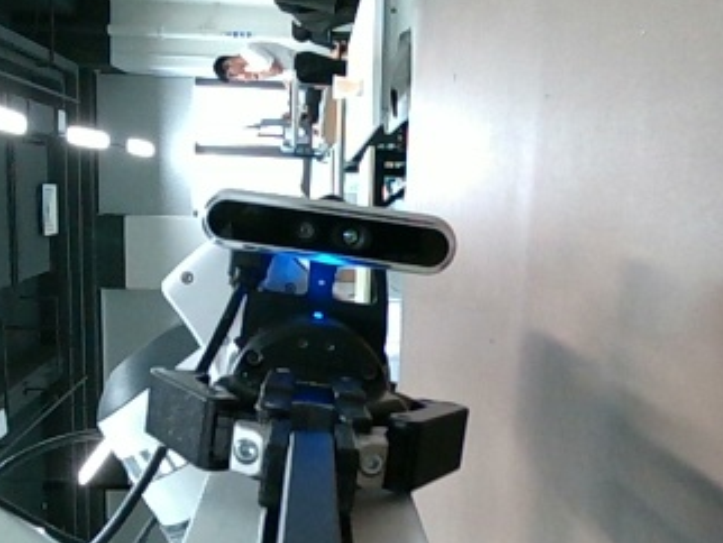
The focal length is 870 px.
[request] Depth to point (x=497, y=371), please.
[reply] 0.723 m
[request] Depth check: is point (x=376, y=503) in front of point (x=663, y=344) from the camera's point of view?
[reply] yes
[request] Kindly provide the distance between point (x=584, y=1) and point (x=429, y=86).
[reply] 0.625 m
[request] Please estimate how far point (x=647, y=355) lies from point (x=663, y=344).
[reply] 0.018 m
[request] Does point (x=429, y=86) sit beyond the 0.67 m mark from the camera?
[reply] yes
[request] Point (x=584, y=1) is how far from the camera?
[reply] 0.532 m
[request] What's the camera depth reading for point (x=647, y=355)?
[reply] 0.410 m
